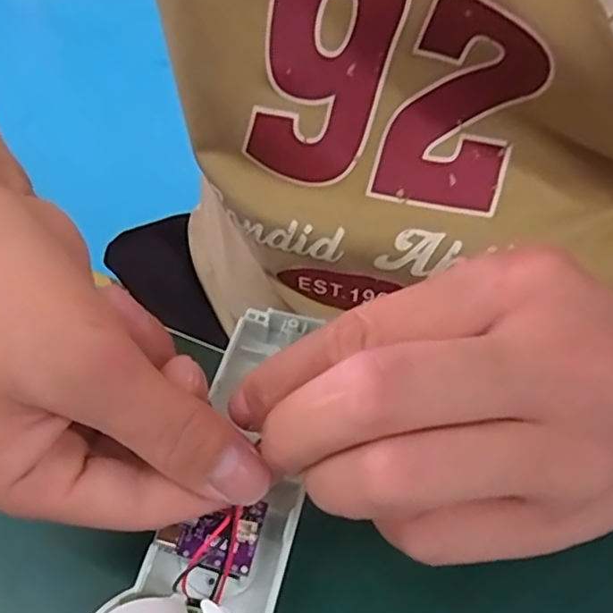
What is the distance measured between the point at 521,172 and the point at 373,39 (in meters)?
0.079

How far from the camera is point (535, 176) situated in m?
0.277

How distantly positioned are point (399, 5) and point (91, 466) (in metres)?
0.194

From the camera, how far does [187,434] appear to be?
0.496ft

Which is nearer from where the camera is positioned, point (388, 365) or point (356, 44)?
point (388, 365)

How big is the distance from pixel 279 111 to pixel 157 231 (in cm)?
21.3

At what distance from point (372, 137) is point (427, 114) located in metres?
0.022

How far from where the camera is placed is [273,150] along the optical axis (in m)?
0.262

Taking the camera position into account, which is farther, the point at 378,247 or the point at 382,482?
the point at 378,247

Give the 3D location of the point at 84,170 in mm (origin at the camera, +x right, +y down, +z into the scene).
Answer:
(-196, -117, 544)

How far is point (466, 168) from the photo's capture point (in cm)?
27.7

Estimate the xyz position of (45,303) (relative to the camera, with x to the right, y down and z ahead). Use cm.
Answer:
(-6.2, -0.1, 14.0)

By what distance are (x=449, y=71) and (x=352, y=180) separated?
0.163ft

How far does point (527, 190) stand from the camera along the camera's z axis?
0.277m

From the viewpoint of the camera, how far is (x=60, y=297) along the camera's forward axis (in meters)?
0.141

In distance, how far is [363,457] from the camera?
13.8 cm

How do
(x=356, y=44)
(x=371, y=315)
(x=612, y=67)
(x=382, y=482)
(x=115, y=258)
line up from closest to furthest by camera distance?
(x=382, y=482) → (x=371, y=315) → (x=612, y=67) → (x=356, y=44) → (x=115, y=258)

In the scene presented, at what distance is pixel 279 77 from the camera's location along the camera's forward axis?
0.811 ft

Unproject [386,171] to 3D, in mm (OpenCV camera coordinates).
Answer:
(30, -52, 275)

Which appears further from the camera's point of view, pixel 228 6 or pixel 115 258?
pixel 115 258

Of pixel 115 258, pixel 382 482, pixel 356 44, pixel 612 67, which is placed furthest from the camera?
pixel 115 258

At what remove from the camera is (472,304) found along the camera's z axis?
0.152 meters

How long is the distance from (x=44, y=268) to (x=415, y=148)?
0.575 ft
